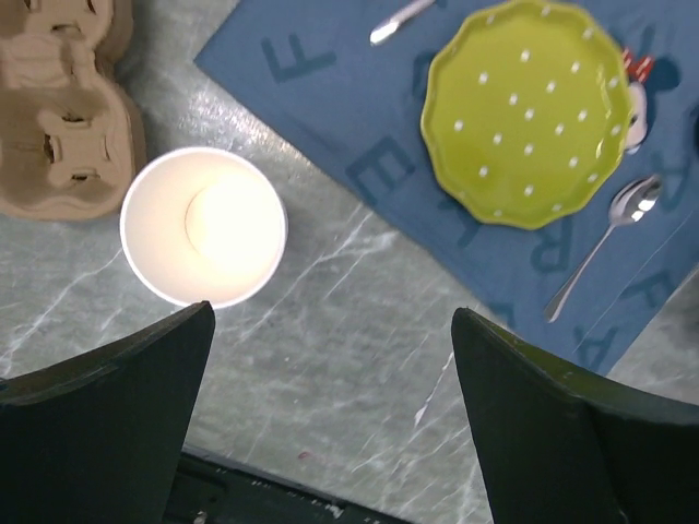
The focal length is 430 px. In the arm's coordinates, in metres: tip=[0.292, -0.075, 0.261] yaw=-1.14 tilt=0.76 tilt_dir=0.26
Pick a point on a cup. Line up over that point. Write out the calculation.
Cup: at (202, 226)
Where the gripper would land: (300, 248)
Gap right in the image ≈ -0.075 m
Gap up in the image ≈ 0.023 m
Image right, in the arm's axes = (cos(yaw), sin(yaw)) = (cos(-1.14), sin(-1.14)) = (0.418, -0.909)
Image up, in the arm's axes = (-sin(yaw), cos(yaw)) = (0.909, 0.418)
Move = gap right · image right + gap up · image up = -0.075 · (0.418, -0.909) + 0.023 · (0.909, 0.418) = (-0.010, 0.078) m
Target = tip + move = (0.292, -0.075) + (-0.010, 0.078) = (0.282, 0.003) m
Distance to move = √((-0.010)² + 0.078²) = 0.079 m
Already lined up (within 0.02 m)? 0.079 ≥ 0.02, so no
